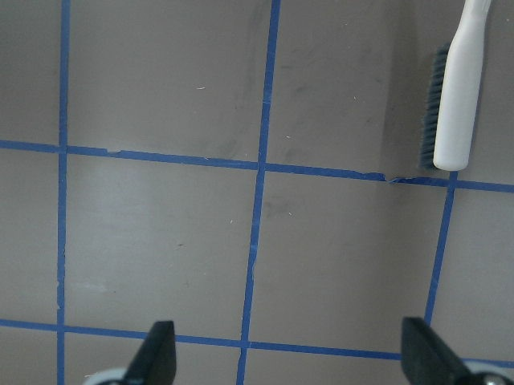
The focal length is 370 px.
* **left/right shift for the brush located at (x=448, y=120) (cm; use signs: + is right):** 18.7
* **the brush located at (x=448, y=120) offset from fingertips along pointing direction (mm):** 250
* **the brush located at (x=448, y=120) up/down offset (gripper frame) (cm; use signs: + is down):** -11.0
